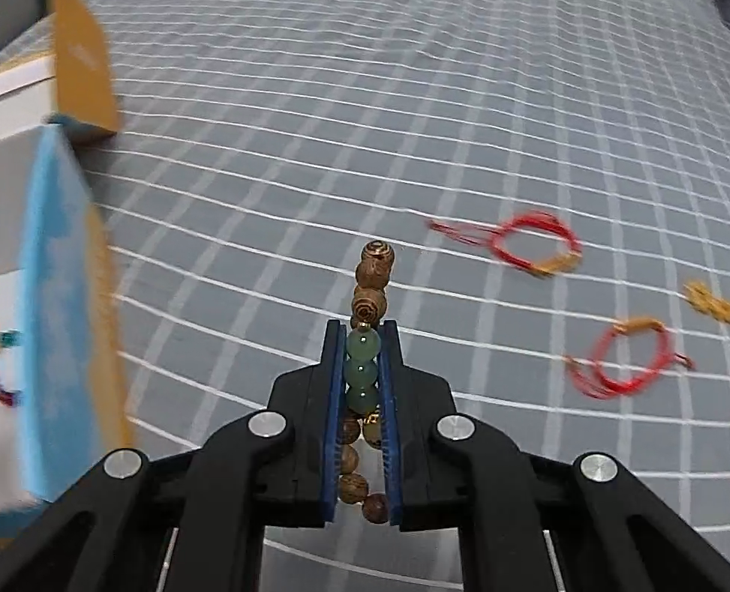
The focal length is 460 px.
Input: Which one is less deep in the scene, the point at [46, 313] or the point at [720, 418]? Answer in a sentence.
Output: Depth-wise, of the point at [46, 313] and the point at [720, 418], the nearer is the point at [46, 313].
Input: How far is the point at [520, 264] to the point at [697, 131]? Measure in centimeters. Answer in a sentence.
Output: Going straight from the point at [520, 264] to the point at [697, 131] covers 39 cm.
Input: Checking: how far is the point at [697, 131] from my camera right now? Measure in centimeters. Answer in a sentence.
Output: From the look of it, the point at [697, 131] is 46 cm from the camera.
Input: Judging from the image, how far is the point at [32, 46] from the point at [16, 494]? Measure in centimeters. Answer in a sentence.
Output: Between the point at [32, 46] and the point at [16, 494], the distance is 79 cm.
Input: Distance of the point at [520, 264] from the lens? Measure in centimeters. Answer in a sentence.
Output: The point at [520, 264] sits 33 cm from the camera.
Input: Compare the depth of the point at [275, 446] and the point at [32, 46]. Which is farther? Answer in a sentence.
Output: Between the point at [275, 446] and the point at [32, 46], the greater distance from the camera belongs to the point at [32, 46].
